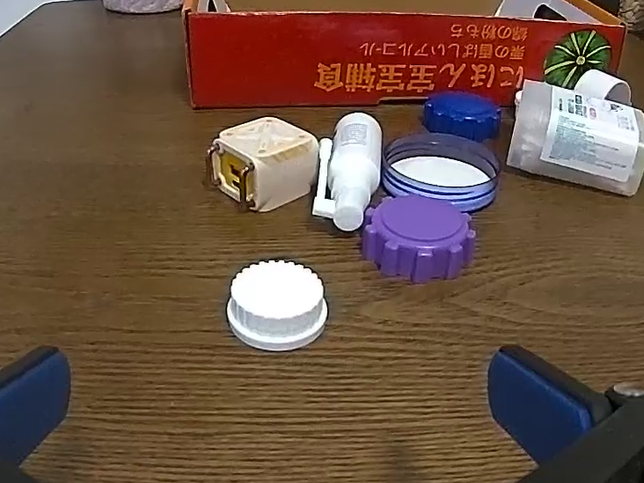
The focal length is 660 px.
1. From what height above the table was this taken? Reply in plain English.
The camera is 18.4 cm above the table.
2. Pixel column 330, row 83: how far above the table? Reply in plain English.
Pixel column 330, row 83 is 2.0 cm above the table.
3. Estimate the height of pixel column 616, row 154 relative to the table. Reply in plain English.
Pixel column 616, row 154 is 3.0 cm above the table.
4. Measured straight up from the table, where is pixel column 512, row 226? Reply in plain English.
Pixel column 512, row 226 is 0.0 cm above the table.
